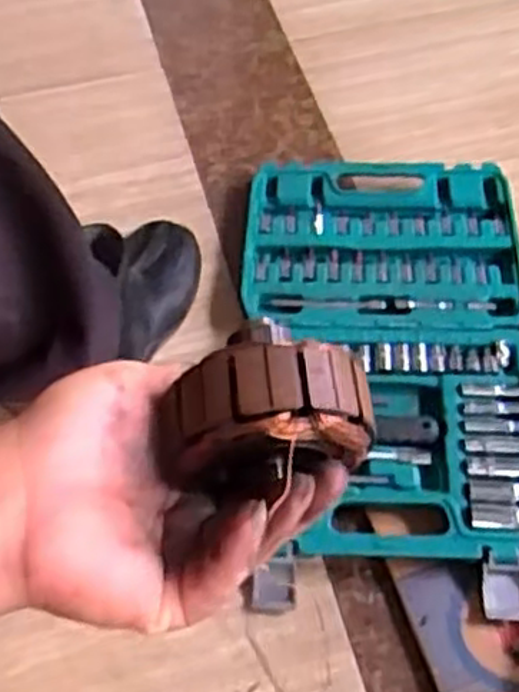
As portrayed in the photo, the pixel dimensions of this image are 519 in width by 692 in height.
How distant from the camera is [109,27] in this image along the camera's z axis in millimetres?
1071

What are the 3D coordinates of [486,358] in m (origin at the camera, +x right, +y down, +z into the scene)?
(0.192, 0.009, 0.761)

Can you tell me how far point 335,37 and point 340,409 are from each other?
840 millimetres

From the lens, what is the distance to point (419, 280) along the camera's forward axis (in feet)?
2.674

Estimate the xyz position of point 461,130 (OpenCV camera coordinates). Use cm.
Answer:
(22.3, -23.7, 96.8)

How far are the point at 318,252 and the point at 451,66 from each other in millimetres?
347

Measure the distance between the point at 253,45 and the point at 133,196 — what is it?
272mm

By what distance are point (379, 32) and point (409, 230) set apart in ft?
1.124

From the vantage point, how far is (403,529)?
70.0 centimetres

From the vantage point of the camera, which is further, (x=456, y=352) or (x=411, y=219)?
(x=411, y=219)

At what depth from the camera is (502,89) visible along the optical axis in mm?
1009

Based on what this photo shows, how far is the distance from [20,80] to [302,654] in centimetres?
68.4

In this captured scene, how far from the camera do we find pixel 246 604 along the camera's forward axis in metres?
0.697

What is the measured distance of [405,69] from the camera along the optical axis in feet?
3.359

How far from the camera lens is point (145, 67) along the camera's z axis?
101.5 centimetres

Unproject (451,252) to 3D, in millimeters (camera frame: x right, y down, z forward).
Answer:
(181, -88, 840)

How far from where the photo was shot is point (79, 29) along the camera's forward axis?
1070 mm

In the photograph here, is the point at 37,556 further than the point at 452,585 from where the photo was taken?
No

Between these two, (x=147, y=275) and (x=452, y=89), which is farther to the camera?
(x=452, y=89)

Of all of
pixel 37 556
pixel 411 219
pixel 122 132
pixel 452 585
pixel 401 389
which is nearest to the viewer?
pixel 37 556

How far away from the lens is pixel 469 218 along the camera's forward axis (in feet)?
2.833

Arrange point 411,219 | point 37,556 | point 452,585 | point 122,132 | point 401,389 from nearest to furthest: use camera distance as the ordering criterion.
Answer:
1. point 37,556
2. point 452,585
3. point 401,389
4. point 411,219
5. point 122,132

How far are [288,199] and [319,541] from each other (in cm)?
34.6
